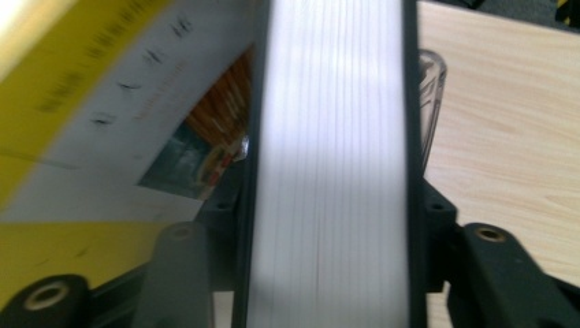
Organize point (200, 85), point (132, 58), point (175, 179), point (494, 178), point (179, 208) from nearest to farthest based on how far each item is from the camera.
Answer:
point (132, 58)
point (200, 85)
point (175, 179)
point (179, 208)
point (494, 178)

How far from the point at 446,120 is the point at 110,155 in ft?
0.931

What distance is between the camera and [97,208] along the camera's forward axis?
0.099 metres

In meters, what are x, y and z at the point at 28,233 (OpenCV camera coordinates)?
(-0.069, 0.018, 0.078)

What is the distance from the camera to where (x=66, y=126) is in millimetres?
72

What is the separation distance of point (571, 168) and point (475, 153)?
0.089 metres

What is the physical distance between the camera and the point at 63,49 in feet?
0.203

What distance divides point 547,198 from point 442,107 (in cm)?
12.6

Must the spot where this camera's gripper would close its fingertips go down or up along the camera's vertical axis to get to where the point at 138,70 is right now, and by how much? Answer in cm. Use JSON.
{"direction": "up", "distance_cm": 3.3}

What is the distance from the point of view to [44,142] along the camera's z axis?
69mm

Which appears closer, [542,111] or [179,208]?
[179,208]

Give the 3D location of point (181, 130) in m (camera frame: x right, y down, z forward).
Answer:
(-0.045, -0.014, 0.122)

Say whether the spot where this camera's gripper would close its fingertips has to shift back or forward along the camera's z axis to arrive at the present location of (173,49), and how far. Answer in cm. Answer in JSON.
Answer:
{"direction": "back", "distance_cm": 2.0}

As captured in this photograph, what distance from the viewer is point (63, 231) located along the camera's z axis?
0.090m

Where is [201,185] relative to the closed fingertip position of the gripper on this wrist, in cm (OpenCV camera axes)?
(-6.0, 0.6, 6.2)

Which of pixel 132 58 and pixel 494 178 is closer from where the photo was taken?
pixel 132 58

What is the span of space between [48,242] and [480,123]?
32.6 centimetres

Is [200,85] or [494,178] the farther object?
[494,178]

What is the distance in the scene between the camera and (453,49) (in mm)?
293

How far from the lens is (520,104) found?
28.5cm

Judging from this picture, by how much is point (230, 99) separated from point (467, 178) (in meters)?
0.236

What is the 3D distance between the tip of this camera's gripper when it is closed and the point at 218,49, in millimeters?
63

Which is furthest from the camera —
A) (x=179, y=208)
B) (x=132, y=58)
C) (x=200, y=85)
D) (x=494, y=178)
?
(x=494, y=178)

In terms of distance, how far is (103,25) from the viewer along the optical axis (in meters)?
0.067

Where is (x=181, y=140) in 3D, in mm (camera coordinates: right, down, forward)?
(-46, -10, 126)

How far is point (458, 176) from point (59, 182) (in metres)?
0.294

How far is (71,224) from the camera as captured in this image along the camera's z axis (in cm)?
9.1
